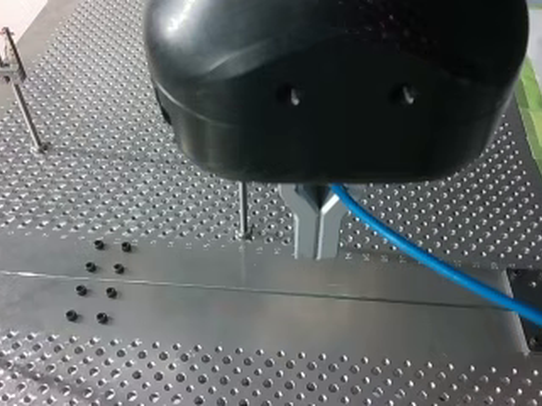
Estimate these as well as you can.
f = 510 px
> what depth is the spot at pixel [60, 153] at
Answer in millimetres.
680
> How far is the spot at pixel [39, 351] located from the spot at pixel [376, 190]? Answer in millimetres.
416
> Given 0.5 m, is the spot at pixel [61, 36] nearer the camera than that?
no
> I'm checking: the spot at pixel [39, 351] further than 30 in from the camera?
no
